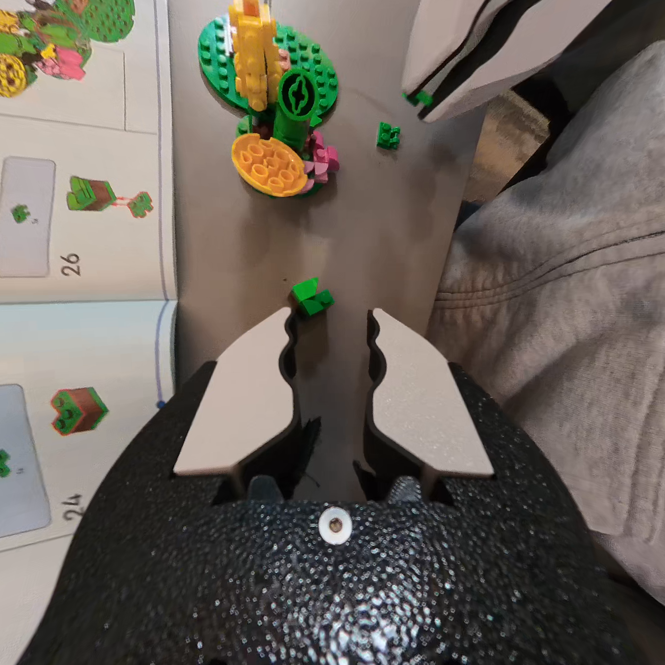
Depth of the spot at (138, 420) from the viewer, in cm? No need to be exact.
Looking through the camera, the spot at (138, 420) is about 11 cm away.
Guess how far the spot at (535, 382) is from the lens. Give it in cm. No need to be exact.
The spot at (535, 382) has a depth from the camera of 16 cm.
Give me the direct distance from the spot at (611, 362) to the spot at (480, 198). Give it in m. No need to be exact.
The segment joining the spot at (611, 362) and the spot at (480, 198) has a length of 1.34 m.
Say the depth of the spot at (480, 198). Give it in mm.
The spot at (480, 198) appears at a camera distance of 1211 mm.
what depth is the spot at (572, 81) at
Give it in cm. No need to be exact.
The spot at (572, 81) appears at a camera distance of 24 cm.
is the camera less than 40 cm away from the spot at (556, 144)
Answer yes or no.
yes
